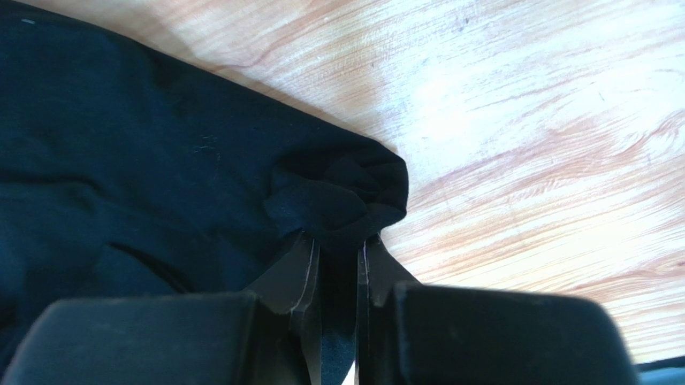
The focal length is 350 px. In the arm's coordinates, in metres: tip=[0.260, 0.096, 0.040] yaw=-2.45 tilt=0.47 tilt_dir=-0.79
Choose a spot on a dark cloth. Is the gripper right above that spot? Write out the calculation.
Dark cloth: at (167, 171)
Spot straight below the gripper: (340, 201)
Error right in the image ≈ -0.081 m
Error up in the image ≈ 0.019 m
Image right, in the arm's axes = (cos(yaw), sin(yaw)) = (cos(-2.45), sin(-2.45)) = (-0.770, -0.638)
Image up, in the arm's axes = (-sin(yaw), cos(yaw)) = (0.638, -0.770)
Move = error right · image right + error up · image up = -0.081 · (-0.770, -0.638) + 0.019 · (0.638, -0.770) = (0.074, 0.037) m
Goal = tip + move = (0.260, 0.096) + (0.074, 0.037) = (0.334, 0.133) m
Length of the move = √(0.074² + 0.037²) = 0.083 m
Lined up (within 0.02 m)? 0.083 ≥ 0.02, so no
